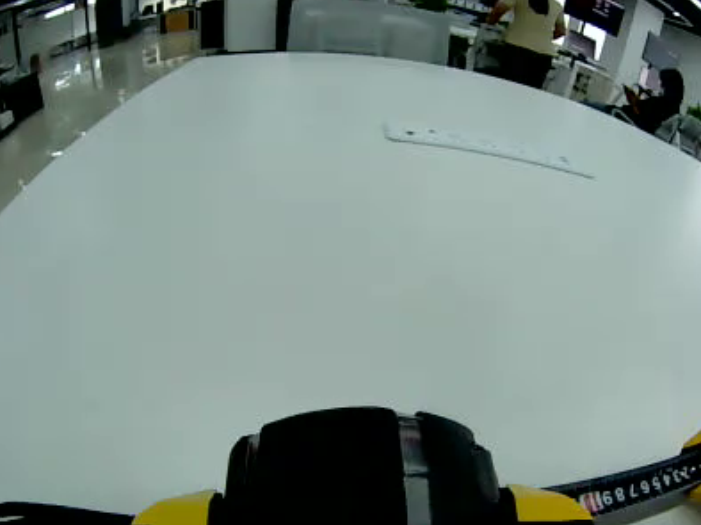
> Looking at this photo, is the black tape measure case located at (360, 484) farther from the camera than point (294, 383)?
No.
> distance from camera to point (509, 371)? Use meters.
About 0.193 m.
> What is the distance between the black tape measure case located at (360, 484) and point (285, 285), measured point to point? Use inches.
About 6.5 in.
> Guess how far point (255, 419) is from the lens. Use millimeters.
About 164 mm.
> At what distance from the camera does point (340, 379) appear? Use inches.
About 7.2 in.
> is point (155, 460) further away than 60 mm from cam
Yes.
